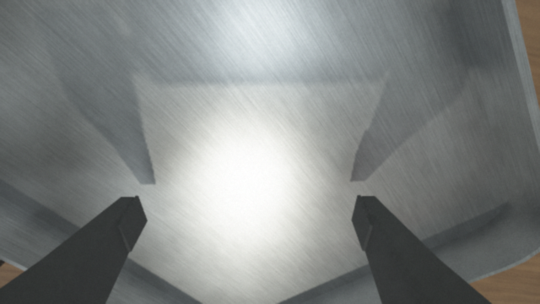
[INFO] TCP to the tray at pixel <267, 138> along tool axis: 0.017 m
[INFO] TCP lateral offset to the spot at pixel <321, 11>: 0.030 m right
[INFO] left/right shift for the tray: 0.009 m right
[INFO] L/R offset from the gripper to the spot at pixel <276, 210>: 0.014 m right
